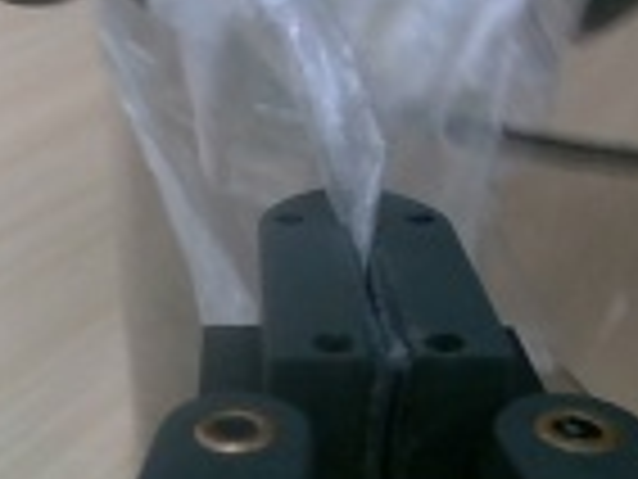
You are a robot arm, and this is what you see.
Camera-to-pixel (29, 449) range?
about 267 millimetres

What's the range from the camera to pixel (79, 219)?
about 349 millimetres

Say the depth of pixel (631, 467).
about 69 millimetres

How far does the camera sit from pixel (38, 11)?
about 468 millimetres

